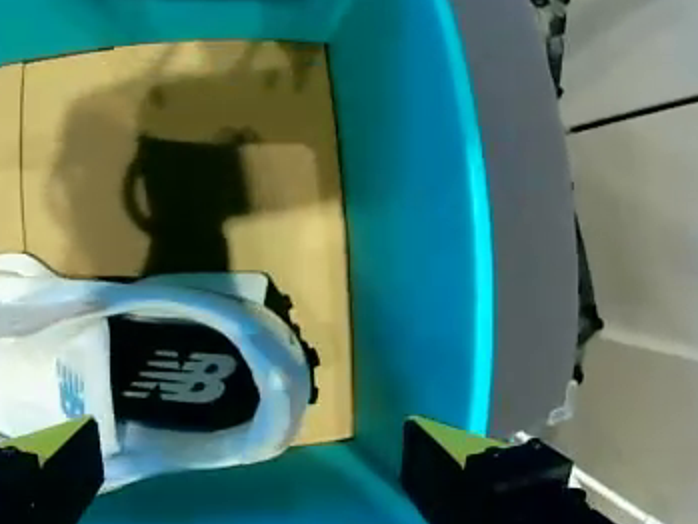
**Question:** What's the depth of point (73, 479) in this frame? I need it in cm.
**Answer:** 7.5 cm

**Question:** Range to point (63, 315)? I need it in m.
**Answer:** 0.138 m

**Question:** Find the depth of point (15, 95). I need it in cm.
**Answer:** 20.0 cm

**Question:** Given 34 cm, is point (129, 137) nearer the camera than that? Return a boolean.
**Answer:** true

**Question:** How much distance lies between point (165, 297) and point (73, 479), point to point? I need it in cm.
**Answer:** 9.5 cm

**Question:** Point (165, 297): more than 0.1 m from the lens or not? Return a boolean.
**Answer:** true

